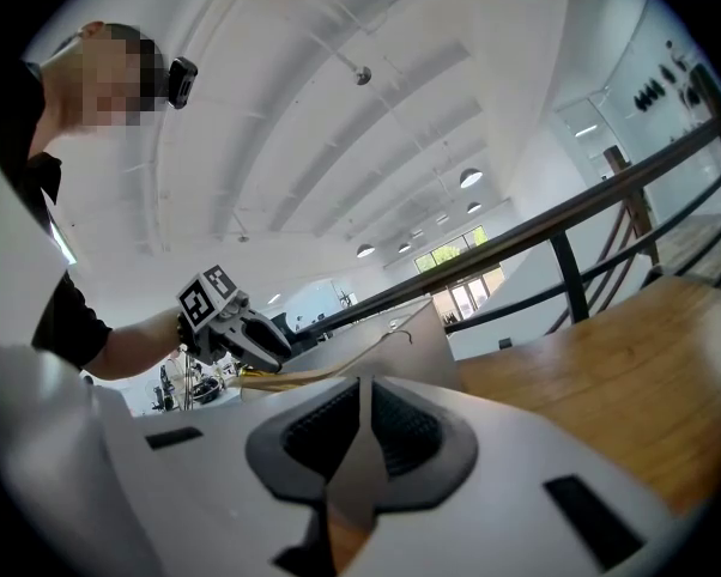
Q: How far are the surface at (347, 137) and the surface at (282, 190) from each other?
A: They're about 1687 millimeters apart.
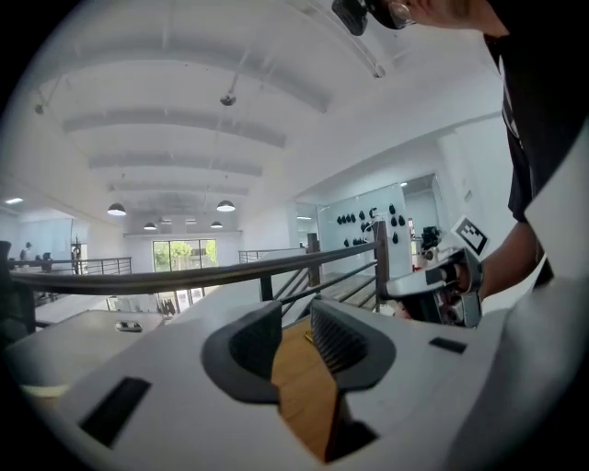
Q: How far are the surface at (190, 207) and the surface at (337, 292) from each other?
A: They're about 6449 millimeters apart.
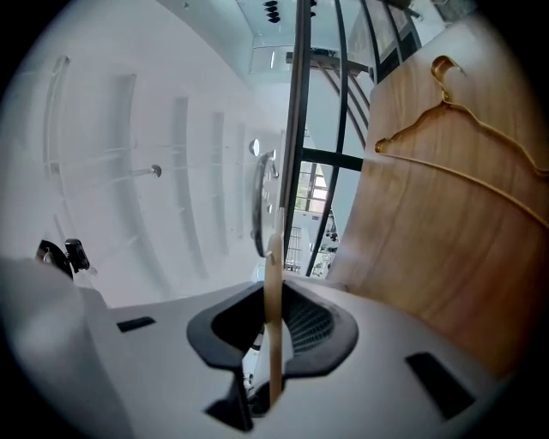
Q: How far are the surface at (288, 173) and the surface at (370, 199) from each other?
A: They're about 361 millimeters apart.
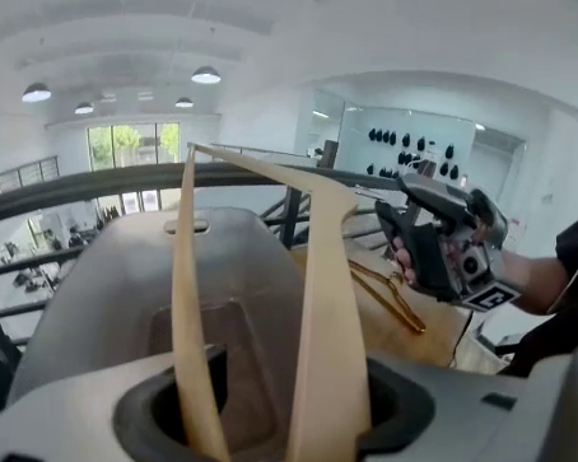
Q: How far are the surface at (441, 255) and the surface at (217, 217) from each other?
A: They're about 359 millimeters apart.
